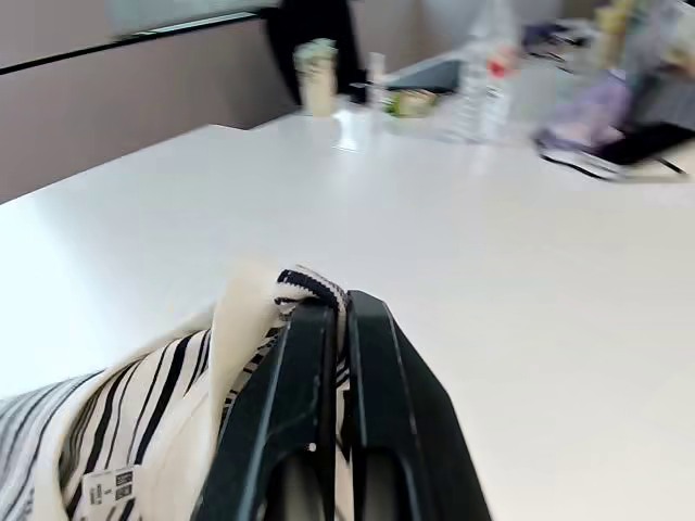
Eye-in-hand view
Tell me the distance from the viewpoint to point 351,317. (in cm)

7.8

the depth at point 315,377, in cm?

6.2

From where this photo was taken, how far away is point 292,329, in cm?

7.4

Camera distance of point 370,363, in cm?

6.5

Please estimate how far point 370,363 lies from point 315,377. (in cm)

1.1

Please tell me the depth of point 350,314 as seen from the camera. (in cm)

8.0

what is distance of point 422,379 to the camera
(in cm)

6.3

